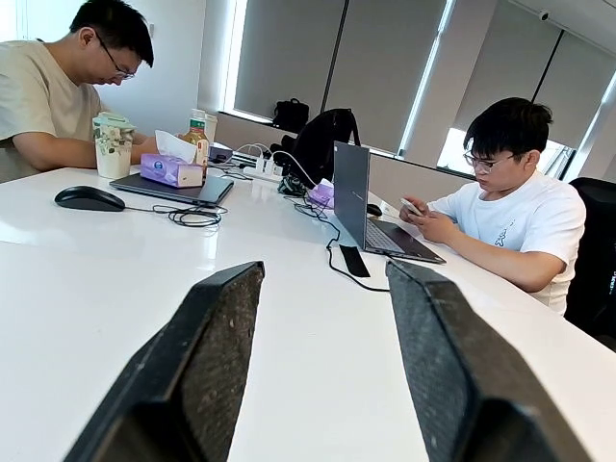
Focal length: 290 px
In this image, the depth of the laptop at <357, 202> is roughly 28 inches.
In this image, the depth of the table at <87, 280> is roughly 14 inches.
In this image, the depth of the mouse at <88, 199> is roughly 21 inches.
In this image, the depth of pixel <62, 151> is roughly 28 inches.
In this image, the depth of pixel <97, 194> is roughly 22 inches.
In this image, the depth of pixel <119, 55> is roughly 33 inches.
